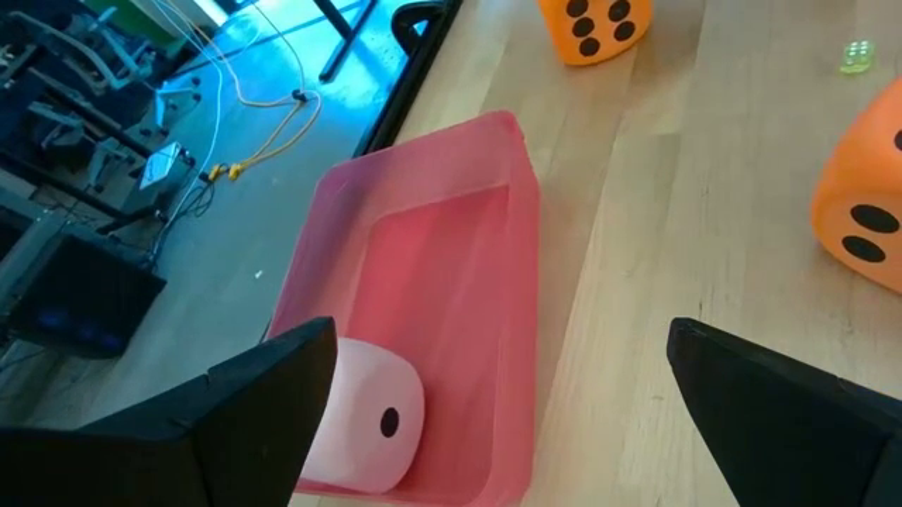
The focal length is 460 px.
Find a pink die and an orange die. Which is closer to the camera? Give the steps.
Pink die: pixel (371, 427), depth ~ 25.8 cm
Orange die: pixel (596, 27), depth ~ 37.6 cm
Depths: 25.8 < 37.6
Closer to the camera: pink die
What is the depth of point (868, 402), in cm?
6.6
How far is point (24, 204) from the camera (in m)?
2.201
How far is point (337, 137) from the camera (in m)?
2.289
